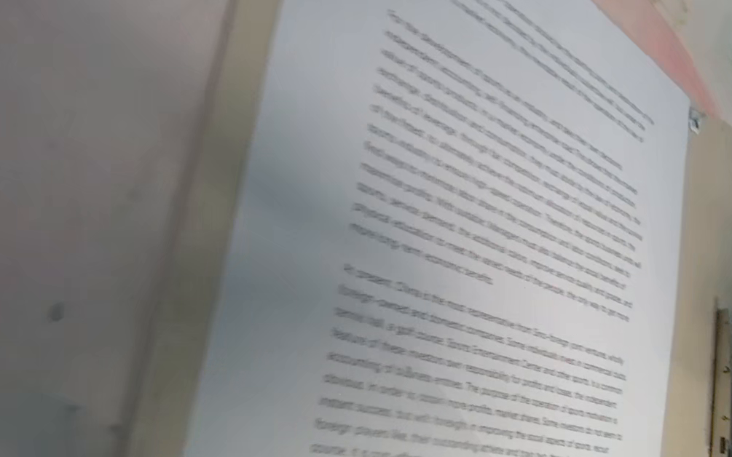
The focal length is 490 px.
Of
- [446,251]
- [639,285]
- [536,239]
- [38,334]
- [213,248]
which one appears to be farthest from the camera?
[639,285]

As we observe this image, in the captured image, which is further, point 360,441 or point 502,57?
point 502,57

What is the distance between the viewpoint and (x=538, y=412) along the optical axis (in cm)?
17.7

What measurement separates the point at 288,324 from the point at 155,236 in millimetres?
39

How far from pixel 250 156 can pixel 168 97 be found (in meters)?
0.023

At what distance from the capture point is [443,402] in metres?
0.160

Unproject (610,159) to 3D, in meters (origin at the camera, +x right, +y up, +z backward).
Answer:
(0.115, 0.030, -0.223)

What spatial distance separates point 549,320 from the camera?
189 mm

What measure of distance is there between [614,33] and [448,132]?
12.2 cm

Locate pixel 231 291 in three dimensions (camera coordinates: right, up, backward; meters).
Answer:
(-0.036, -0.017, -0.139)

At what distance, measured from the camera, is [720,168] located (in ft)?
0.900

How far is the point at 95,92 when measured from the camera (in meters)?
0.137

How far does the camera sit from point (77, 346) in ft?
0.401

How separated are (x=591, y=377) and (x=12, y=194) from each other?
0.650 ft

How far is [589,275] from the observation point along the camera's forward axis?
204mm

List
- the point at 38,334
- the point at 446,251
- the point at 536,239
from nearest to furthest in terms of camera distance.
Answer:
the point at 38,334 < the point at 446,251 < the point at 536,239

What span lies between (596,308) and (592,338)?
0.042 ft

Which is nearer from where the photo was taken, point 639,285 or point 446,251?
point 446,251

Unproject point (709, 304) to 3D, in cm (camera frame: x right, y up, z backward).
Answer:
(19.3, -3.9, -24.7)

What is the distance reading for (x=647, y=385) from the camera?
209 mm

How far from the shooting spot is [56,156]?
13.0cm

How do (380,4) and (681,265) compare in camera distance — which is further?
(681,265)
